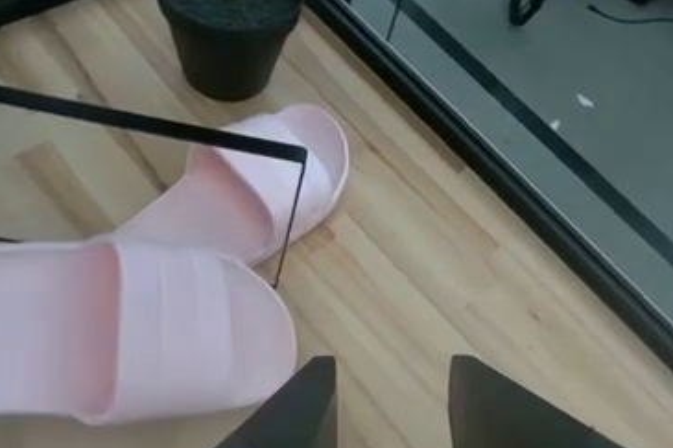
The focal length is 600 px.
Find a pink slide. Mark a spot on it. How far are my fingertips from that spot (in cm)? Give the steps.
Where the fingertips would meet: at (402, 374), depth ≈ 10.9 cm
Pink slide: at (100, 332), depth ≈ 32.6 cm
Forward = object depth - fingertip depth = 32.6 - 10.9 = 21.7 cm
Right of the fingertips ≈ -14.4 cm
Down from the fingertips ≈ 1.4 cm
Distance = √(forward² + right² + down²) = √(21.7² + (-14.4)² + 1.4²) = 26.1 cm
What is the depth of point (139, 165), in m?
0.498
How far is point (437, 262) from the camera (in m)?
0.514
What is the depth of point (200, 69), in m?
0.508
